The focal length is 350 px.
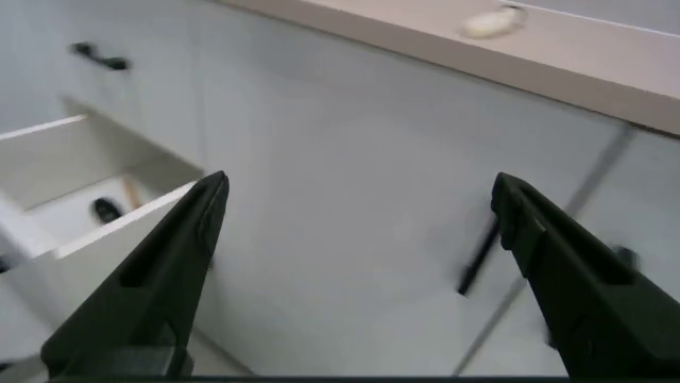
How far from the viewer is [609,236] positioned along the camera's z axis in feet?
0.768
